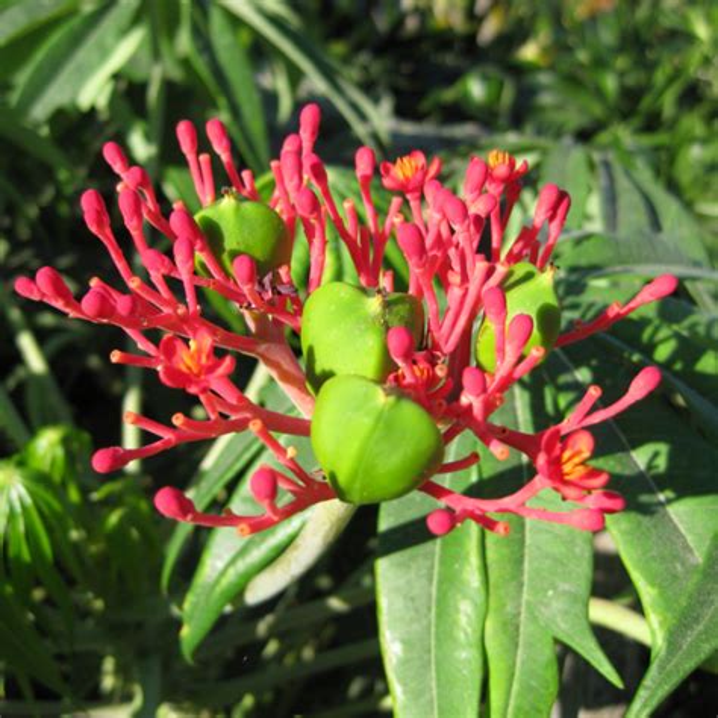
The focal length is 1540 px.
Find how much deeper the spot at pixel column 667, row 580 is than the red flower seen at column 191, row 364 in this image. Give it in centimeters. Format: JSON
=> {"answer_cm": 4.6}
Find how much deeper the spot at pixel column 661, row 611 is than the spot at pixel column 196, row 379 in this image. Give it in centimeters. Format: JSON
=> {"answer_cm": 4.3}
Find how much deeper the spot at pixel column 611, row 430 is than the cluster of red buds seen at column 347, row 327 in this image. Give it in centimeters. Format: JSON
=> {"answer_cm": 7.6}
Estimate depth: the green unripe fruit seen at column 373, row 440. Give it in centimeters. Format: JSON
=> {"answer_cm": 25.5}
